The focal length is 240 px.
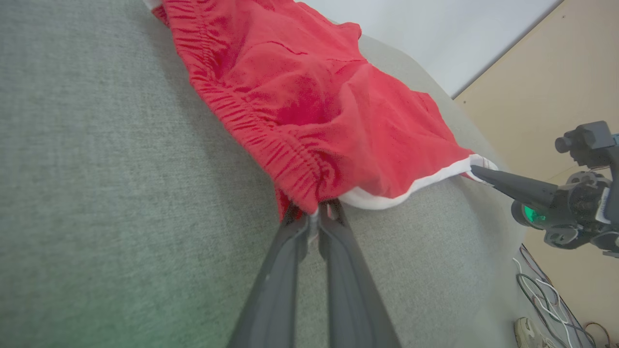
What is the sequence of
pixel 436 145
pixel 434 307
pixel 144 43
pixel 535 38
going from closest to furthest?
pixel 144 43
pixel 434 307
pixel 436 145
pixel 535 38

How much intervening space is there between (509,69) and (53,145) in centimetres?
150.5

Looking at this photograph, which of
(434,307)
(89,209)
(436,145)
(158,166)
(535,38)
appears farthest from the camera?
(535,38)

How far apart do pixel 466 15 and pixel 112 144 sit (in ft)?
3.537

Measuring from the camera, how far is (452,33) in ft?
2.668

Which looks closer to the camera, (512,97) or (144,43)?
(144,43)

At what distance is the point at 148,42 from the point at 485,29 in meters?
1.188

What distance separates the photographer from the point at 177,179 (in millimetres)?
108

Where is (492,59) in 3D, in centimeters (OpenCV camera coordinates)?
(87.1, -60.0, 106.2)

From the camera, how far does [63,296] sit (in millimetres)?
71

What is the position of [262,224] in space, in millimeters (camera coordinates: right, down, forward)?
(-24, 21, 122)

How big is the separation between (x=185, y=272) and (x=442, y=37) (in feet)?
3.474

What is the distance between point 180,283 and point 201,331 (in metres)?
0.020

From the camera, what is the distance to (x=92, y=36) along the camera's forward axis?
0.120m

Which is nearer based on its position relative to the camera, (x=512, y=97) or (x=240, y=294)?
(x=240, y=294)

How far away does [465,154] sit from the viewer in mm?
258

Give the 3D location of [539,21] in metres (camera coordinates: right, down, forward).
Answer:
(1.009, -0.723, 0.939)

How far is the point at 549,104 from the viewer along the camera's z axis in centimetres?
95.4

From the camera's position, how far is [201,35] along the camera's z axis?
0.477 feet

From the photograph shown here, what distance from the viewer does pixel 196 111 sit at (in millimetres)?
132

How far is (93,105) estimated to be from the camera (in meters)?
0.103

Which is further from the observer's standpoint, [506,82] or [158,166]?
[506,82]

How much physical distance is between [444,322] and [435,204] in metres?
0.110
